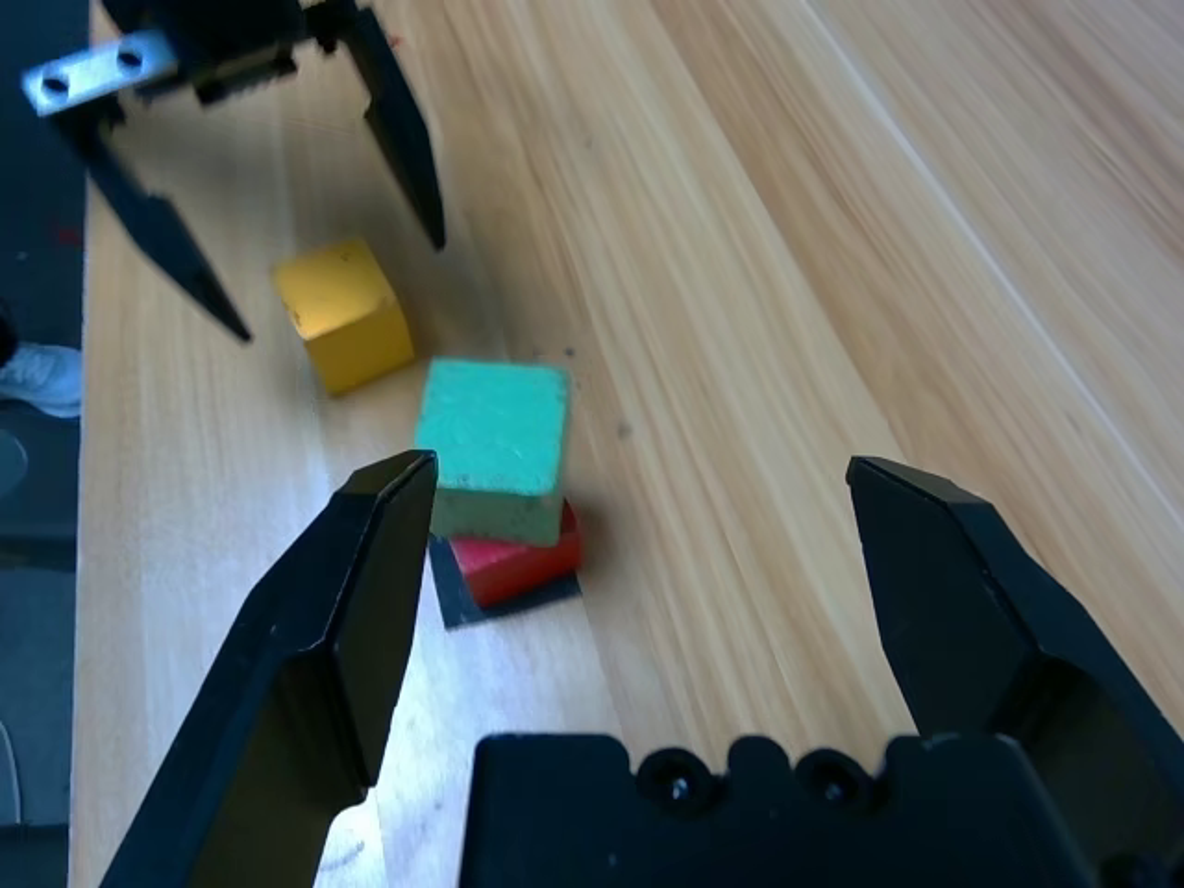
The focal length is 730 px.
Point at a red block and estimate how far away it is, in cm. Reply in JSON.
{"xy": [500, 572], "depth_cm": 23.6}
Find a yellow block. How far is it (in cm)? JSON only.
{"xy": [335, 291], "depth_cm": 28.1}
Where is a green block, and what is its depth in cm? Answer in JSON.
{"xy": [491, 417], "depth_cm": 21.3}
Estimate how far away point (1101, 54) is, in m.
0.405
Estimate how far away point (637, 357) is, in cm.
31.0
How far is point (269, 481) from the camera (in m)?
0.280
